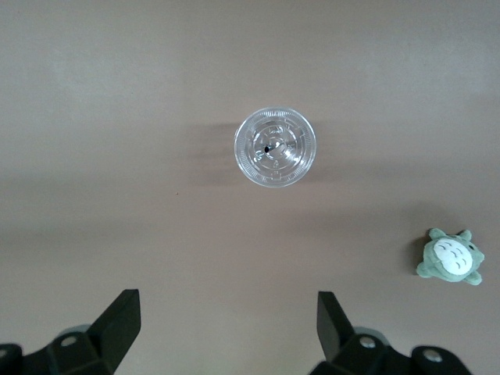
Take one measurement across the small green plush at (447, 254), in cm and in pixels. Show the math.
Physical size: about 10.7 cm
Edges: (424, 251), (483, 259)
Apparent size = sqrt((483 - 424)^2 + (259 - 251)^2) = 60 px
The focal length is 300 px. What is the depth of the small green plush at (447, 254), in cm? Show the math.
Depth = focal length * physical size / apparent size = 300 * 10.7 / 60 = 53.5 cm
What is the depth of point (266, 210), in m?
0.536
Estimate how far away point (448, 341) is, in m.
0.622
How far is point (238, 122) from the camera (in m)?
0.495
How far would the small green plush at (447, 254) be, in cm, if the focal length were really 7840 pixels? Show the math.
Depth = focal length * physical size / apparent size = 7840 * 10.7 / 60 = 1398.1 cm
